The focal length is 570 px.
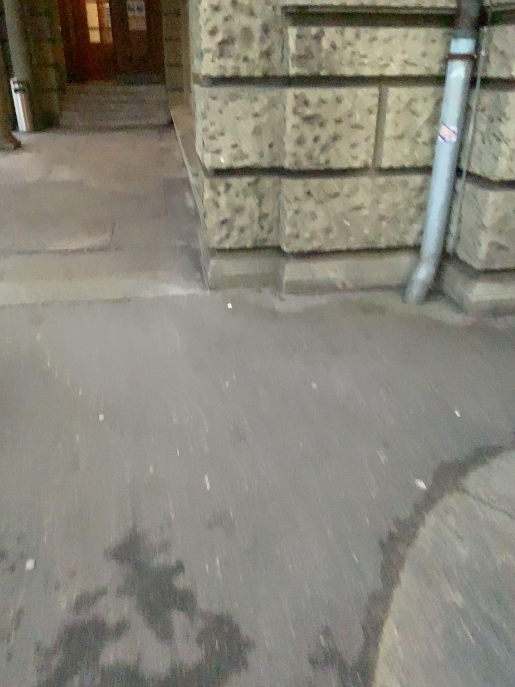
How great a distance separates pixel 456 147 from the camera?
3.31 meters

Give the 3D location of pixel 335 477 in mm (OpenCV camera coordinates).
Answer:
(296, 532, 2135)

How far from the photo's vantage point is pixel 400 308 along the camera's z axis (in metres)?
3.57

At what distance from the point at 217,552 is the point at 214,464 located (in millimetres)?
446

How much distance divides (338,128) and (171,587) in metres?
2.72

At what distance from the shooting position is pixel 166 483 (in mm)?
2115

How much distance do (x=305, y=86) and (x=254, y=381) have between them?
179 cm

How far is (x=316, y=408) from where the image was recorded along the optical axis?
2562 millimetres

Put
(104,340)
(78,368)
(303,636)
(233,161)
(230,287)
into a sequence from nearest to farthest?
(303,636)
(78,368)
(104,340)
(233,161)
(230,287)

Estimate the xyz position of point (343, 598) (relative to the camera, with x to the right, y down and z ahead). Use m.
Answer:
(0.25, 0.76, 1.66)

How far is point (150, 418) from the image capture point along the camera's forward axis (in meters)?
2.49

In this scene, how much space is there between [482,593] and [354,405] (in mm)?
1033

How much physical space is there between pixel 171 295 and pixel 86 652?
247 centimetres

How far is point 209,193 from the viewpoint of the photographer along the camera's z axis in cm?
358

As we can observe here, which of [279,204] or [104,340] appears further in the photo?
[279,204]

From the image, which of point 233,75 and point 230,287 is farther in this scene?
point 230,287

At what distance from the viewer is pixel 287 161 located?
11.5 feet

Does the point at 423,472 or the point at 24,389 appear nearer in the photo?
the point at 423,472

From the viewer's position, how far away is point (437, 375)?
9.27 ft

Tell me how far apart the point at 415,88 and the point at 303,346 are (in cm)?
165

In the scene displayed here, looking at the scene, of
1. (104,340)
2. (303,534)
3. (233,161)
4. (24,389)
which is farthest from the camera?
(233,161)

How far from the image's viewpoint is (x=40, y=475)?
2.15 meters

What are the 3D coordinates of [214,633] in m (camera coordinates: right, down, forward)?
(-0.11, 0.81, 1.56)
